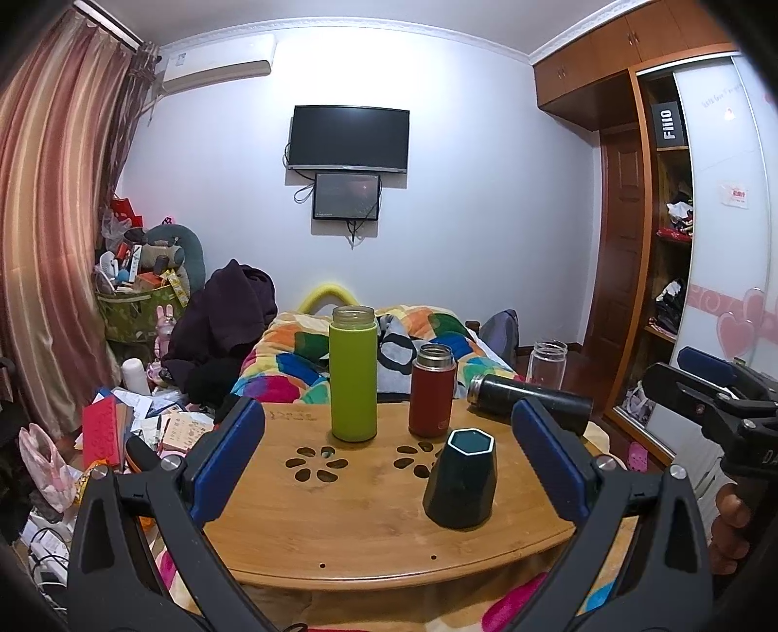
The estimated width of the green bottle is 61 mm.
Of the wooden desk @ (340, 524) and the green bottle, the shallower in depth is the wooden desk.
